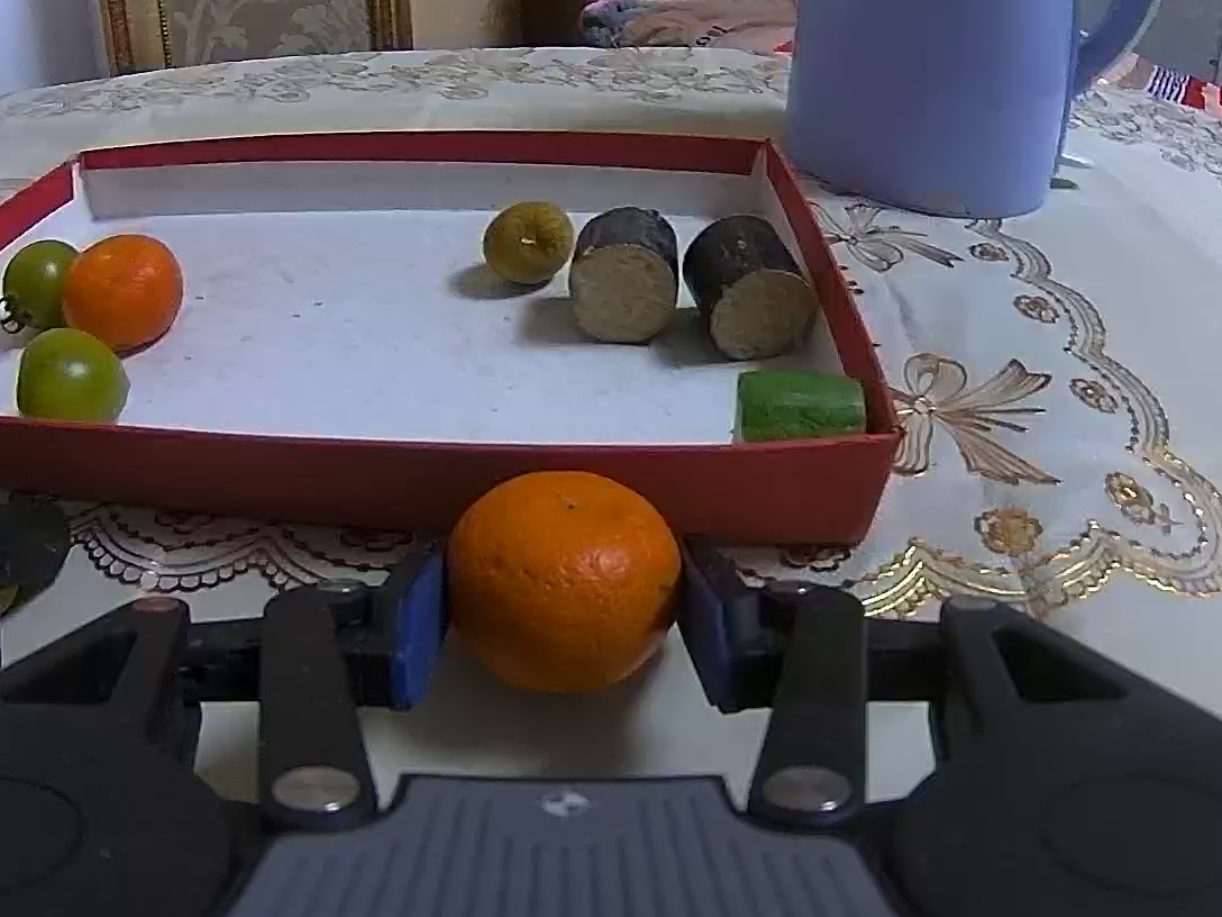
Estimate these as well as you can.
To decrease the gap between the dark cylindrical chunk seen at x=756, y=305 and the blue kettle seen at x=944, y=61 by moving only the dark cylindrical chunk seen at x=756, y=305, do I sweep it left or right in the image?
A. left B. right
B. right
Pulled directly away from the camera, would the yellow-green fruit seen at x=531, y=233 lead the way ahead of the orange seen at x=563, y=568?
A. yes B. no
A. yes
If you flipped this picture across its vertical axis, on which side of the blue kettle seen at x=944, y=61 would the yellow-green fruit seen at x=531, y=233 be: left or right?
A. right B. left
A. right
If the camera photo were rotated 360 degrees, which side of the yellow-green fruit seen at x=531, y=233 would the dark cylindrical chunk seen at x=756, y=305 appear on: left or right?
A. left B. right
B. right
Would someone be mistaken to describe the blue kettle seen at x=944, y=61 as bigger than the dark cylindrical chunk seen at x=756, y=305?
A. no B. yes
A. no
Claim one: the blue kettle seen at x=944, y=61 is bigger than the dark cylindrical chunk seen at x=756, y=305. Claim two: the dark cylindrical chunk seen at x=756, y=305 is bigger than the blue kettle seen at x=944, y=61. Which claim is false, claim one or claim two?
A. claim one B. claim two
B. claim two
